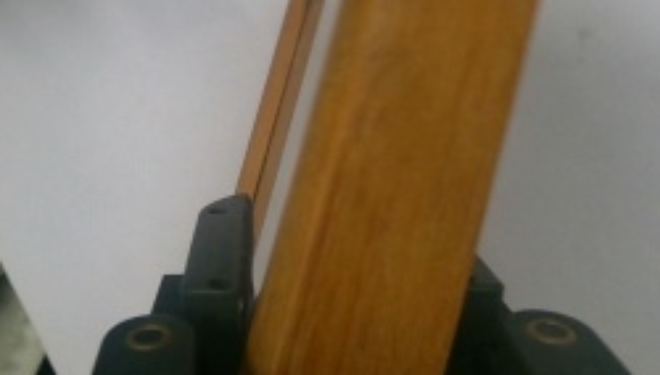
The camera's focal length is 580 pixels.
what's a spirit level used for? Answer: checking if a surface is level
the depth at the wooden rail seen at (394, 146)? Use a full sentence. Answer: From the lens, the wooden rail seen at (394, 146) is about 0.068 metres away.
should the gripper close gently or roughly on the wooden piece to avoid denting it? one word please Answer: gently
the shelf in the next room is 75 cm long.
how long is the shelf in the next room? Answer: the shelf in the next room is 75 cm long.
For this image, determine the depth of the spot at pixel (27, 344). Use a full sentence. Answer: The camera sees the spot at pixel (27, 344) at a depth of 0.249 metres.
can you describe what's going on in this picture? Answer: a wide, orange-brown wooden bar runs up through the view, with dark gripper parts on either side of it at the bottom. a thinner brown strip sits to its left, and behind it all is a plain pale surface. the image is a bit blurry.
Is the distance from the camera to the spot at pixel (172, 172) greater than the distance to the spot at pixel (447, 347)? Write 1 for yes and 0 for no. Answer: 1
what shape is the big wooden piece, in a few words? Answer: long, straight bar
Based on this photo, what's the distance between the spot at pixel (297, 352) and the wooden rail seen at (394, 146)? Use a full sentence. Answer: The distance separating the spot at pixel (297, 352) and the wooden rail seen at (394, 146) is roughly 0.026 metres.
